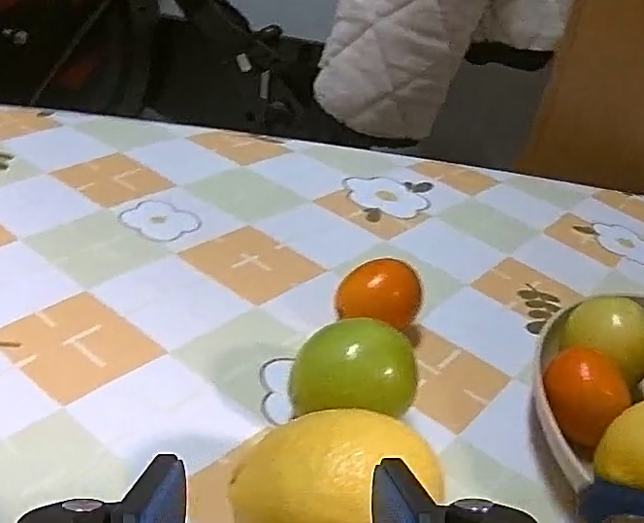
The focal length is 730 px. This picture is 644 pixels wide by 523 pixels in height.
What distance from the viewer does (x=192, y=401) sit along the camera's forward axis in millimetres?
279

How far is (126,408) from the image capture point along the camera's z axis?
267 millimetres

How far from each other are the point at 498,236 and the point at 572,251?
0.178ft

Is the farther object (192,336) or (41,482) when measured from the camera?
(192,336)

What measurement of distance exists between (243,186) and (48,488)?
25.2 cm

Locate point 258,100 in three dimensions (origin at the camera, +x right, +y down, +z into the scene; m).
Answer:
(-0.097, -0.250, 1.106)

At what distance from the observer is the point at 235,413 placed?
0.908 feet

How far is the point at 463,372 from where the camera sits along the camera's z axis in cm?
33.2

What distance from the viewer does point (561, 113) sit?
0.72 meters

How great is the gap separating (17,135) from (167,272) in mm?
179

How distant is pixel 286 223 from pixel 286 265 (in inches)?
1.70

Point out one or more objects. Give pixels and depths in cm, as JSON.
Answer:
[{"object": "green apple", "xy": [354, 369], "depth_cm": 25.8}, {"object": "lemon", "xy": [331, 494], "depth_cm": 19.3}]

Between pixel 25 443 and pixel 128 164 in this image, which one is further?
pixel 128 164

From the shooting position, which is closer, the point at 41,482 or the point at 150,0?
the point at 41,482

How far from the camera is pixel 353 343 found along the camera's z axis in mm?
263

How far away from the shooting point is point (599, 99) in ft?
2.29

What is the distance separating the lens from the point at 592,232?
1.635 feet

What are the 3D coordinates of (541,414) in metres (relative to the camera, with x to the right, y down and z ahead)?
(0.090, 0.061, 0.282)
